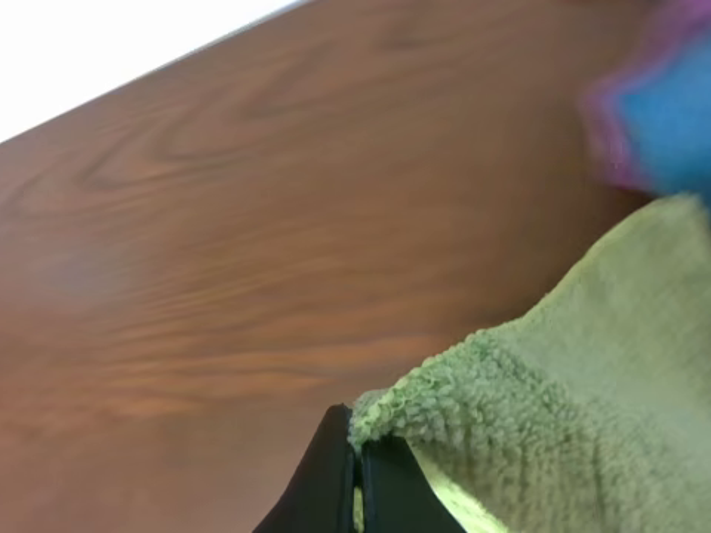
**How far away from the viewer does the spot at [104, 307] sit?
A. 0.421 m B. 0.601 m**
A. 0.421 m

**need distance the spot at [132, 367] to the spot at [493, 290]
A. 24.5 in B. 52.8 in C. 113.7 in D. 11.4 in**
D. 11.4 in

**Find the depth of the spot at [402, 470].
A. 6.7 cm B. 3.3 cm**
A. 6.7 cm

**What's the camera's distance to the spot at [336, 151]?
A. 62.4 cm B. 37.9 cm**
B. 37.9 cm

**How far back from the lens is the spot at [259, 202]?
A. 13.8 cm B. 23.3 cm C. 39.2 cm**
C. 39.2 cm

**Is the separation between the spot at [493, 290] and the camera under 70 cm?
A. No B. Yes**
B. Yes

